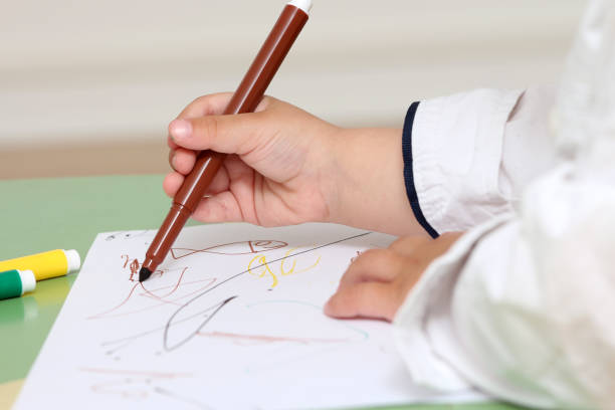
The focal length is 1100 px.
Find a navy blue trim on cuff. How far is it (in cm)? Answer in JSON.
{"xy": [411, 172], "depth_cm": 45.3}
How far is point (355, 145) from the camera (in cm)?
47.3
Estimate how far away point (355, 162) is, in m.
0.470
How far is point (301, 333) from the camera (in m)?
0.387
